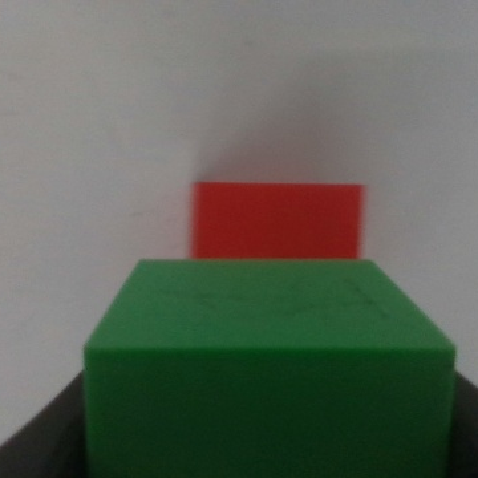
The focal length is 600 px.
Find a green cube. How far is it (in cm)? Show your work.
Pixel: (268, 364)
Endpoints: (85, 369), (453, 369)
Span in the image = 453 − 85 = 368 px
True span ≈ 5.6 cm
Depth = focal length × true span / span in the image = 600 × 5.6 / 368 = 9.1 cm
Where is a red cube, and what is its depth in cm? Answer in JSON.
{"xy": [259, 219], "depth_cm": 20.5}
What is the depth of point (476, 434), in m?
0.082
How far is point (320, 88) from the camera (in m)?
0.215
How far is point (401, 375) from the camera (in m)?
0.092
